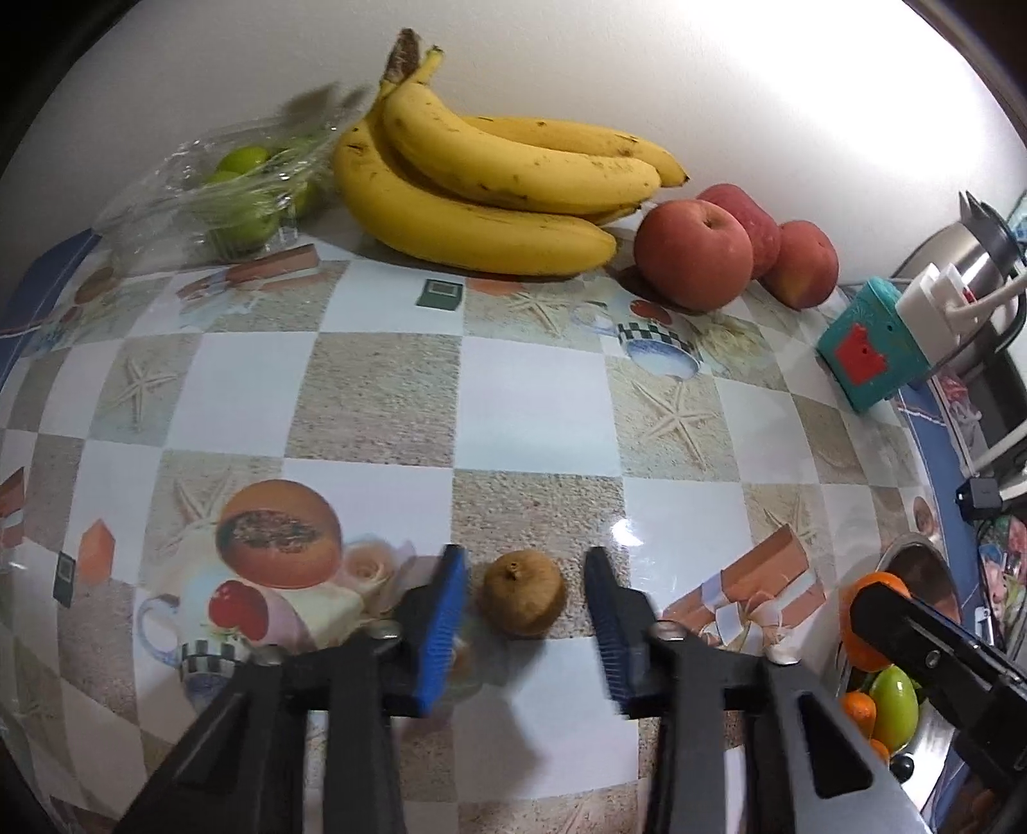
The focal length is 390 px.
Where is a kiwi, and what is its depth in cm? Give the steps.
Location: (522, 589)
Edges: (481, 593), (566, 593)
Size in pixels = 566 − 481 = 85 px
Real size ≈ 2.6 cm
Distance = focal length × real size ÷ size in pixels = 390 × 2.6 ÷ 85 = 11.9 cm
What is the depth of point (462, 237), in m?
0.172
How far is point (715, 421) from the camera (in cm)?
18.0
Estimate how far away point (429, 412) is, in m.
0.151
